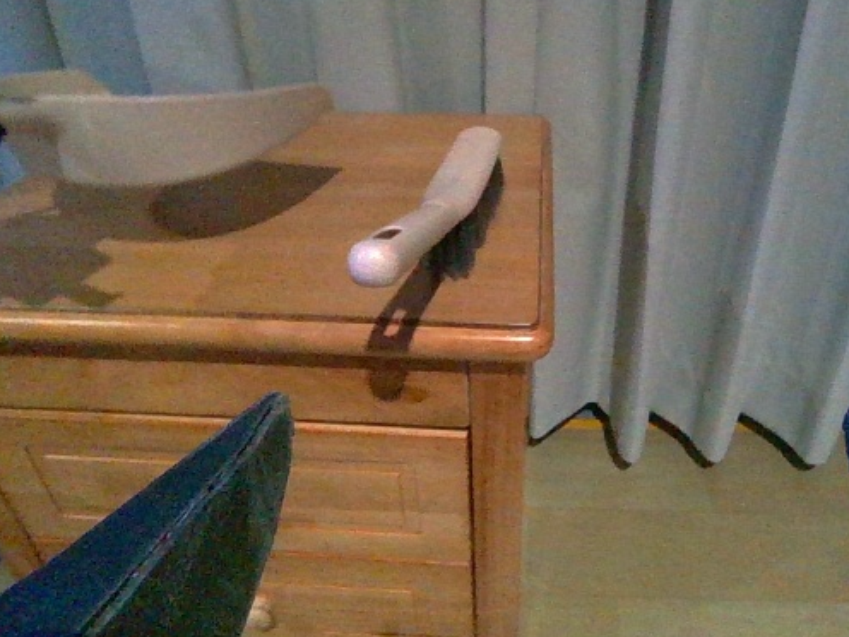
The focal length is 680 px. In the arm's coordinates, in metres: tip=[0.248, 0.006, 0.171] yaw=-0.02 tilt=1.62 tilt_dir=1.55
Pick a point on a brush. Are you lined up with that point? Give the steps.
Brush: pixel (423, 211)
Going straight down, the gripper lands: below the image
Offset right in the image ≈ -0.064 m
Offset up in the image ≈ 0.297 m
Image right, in the arm's axes = (cos(yaw), sin(yaw)) = (cos(-0.02), sin(-0.02)) = (1.000, -0.020)
Image up, in the arm's axes = (-sin(yaw), cos(yaw)) = (0.020, 1.000)
Move = offset right × image right + offset up × image up = -0.064 × (1.000, -0.020) + 0.297 × (0.020, 1.000) = (-0.058, 0.298) m
New position = tip + move = (0.248, 0.006) + (-0.058, 0.298) = (0.190, 0.304) m
Distance to move = √((-0.058)² + 0.298²) = 0.304 m
Lined up (within 0.02 m)? 0.304 ≥ 0.02, so no
